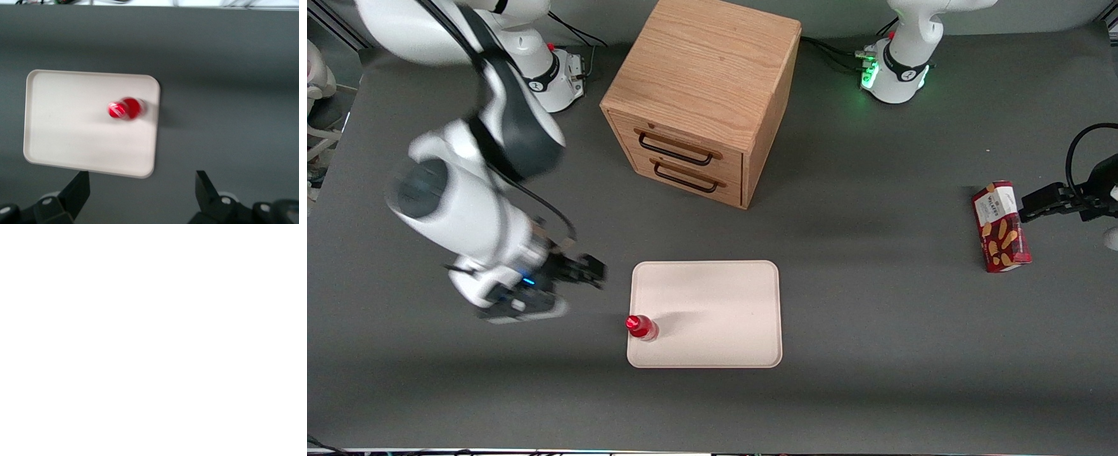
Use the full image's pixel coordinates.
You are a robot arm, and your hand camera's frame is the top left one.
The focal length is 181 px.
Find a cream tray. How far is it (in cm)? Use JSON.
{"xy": [70, 121], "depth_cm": 50.5}
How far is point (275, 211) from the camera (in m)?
0.085
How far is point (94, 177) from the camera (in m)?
0.501
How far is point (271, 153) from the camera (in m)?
0.446
